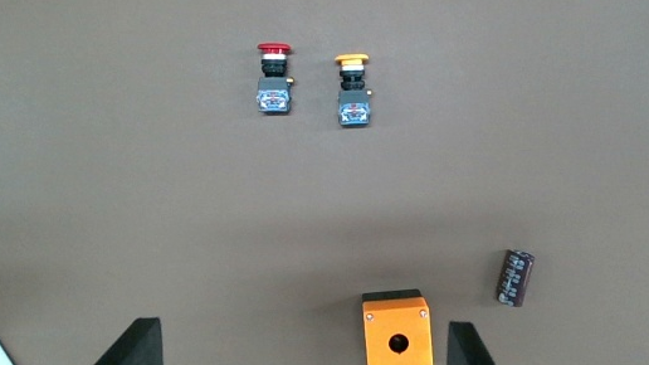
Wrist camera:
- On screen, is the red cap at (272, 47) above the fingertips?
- Yes.
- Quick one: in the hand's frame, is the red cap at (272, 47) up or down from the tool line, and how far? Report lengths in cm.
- 13.8 centimetres up.
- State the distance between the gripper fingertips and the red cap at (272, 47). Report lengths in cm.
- Roughly 43.6 centimetres.
